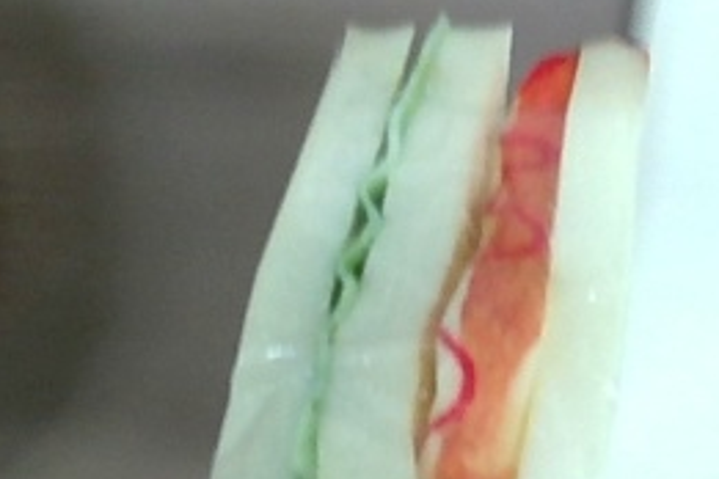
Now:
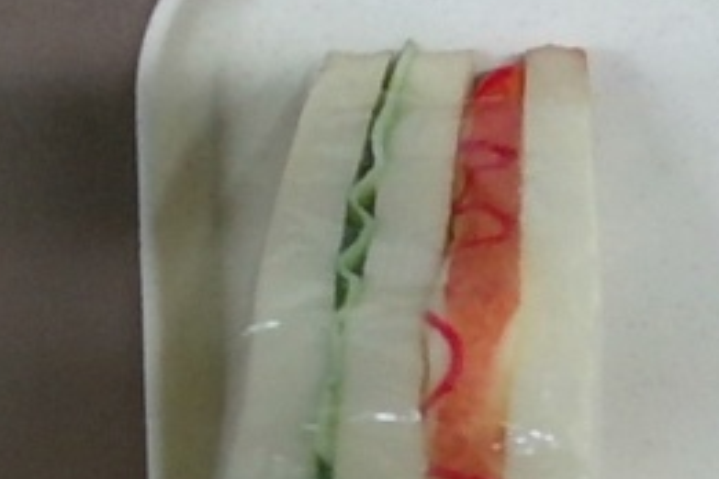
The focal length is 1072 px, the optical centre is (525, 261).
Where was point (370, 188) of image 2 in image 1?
moved
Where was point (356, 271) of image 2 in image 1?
moved
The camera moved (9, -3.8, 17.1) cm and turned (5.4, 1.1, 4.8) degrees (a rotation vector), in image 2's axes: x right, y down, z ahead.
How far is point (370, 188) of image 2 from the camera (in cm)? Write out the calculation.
Match in image 1: it moved, so can't triangulate
Depth: about 16.2 cm
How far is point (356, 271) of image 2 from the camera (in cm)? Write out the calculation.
Match in image 1: it moved, so can't triangulate
Depth: about 15.3 cm
